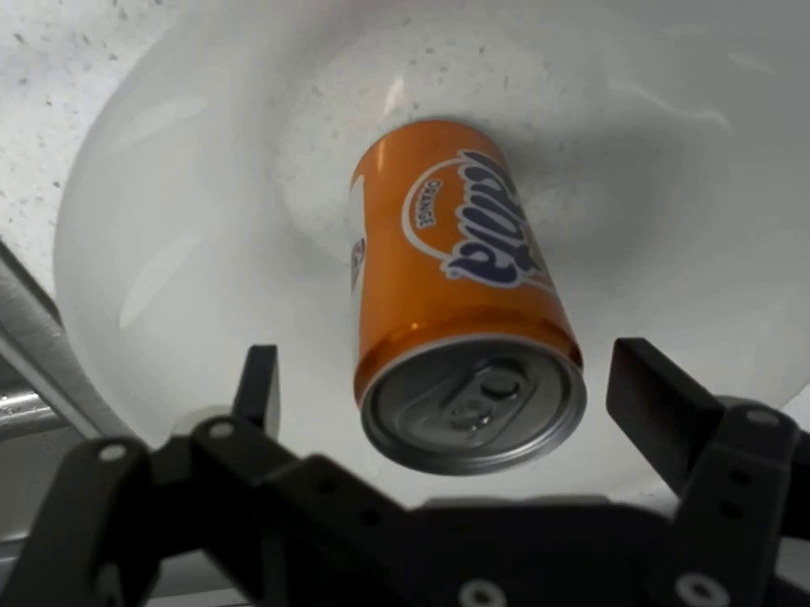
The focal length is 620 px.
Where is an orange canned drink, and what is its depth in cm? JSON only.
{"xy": [467, 378], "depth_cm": 14.3}
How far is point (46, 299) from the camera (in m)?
0.273
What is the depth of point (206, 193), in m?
0.216
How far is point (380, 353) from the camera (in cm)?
14.4
